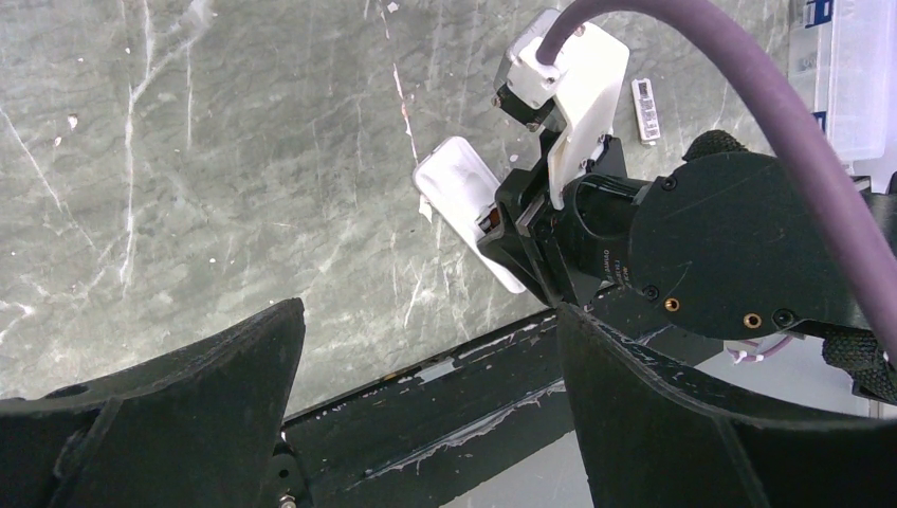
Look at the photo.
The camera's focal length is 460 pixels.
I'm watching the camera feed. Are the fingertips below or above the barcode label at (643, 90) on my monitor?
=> The fingertips appear below the barcode label at (643, 90) in the frame.
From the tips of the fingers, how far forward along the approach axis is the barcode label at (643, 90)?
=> 30.7cm from the fingertips.
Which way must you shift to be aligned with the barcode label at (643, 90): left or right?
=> From what I can see, right.
